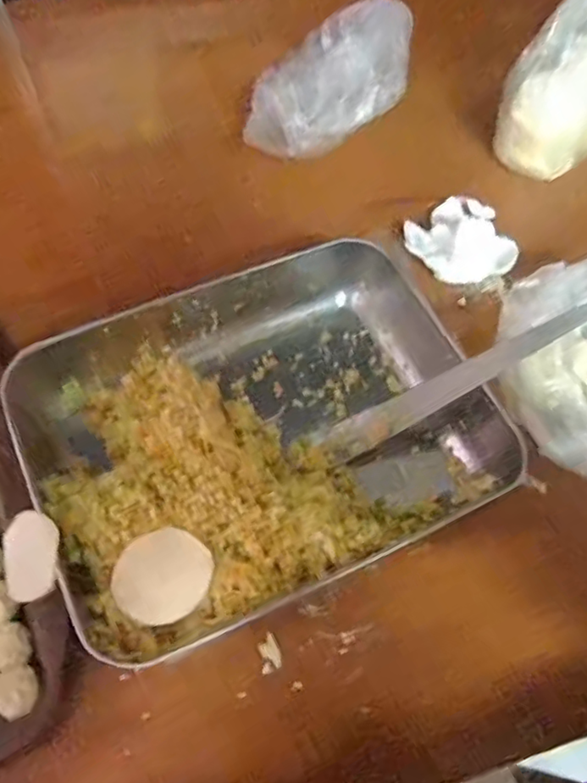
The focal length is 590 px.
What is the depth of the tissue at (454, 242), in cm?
43.2
